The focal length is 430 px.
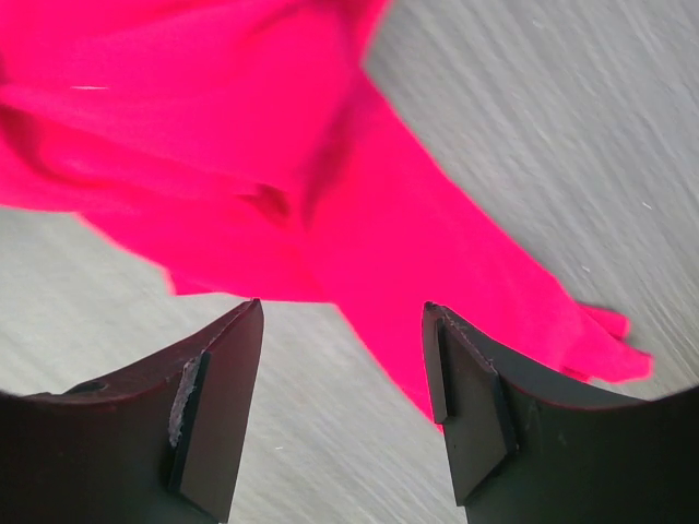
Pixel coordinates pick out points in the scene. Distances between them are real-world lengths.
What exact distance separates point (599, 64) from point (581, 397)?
30.0 centimetres

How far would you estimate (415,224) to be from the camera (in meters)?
0.285

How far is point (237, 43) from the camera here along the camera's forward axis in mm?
191

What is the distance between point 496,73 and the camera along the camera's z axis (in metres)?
0.281

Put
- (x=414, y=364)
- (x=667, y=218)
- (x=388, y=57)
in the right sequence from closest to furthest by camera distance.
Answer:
(x=388, y=57) → (x=414, y=364) → (x=667, y=218)

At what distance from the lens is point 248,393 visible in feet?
0.429

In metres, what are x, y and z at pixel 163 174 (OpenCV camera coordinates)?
(-0.091, -0.042, 0.207)

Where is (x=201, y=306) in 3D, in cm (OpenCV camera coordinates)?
(-10.2, 3.0, 29.0)

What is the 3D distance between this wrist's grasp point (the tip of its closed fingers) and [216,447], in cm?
6.2

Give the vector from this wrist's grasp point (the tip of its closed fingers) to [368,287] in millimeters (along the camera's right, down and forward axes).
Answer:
(14, -1, 126)

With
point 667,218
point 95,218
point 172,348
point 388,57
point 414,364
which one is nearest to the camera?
point 172,348

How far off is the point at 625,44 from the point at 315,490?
1.293 ft

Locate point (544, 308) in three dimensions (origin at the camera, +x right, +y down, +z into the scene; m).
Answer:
(0.133, 0.032, 0.294)

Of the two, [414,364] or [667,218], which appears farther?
[667,218]

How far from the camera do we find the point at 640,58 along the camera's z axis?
0.956ft

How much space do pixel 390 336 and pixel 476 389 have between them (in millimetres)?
197

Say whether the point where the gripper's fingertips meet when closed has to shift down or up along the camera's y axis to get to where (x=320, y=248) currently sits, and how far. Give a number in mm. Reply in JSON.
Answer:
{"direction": "up", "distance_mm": 26}

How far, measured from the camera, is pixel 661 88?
298 mm

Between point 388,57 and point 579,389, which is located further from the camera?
point 388,57

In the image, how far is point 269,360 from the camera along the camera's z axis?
0.305 m

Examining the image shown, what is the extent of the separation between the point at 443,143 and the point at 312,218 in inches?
4.19

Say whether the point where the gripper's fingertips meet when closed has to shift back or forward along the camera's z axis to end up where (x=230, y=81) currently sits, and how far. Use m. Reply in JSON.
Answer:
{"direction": "forward", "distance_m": 0.042}

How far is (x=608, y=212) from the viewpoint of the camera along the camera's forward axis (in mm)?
313

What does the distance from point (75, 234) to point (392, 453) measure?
0.275 metres

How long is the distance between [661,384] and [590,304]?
105 mm

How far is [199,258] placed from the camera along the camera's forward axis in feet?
0.870

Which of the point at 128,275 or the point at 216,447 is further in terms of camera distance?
the point at 128,275
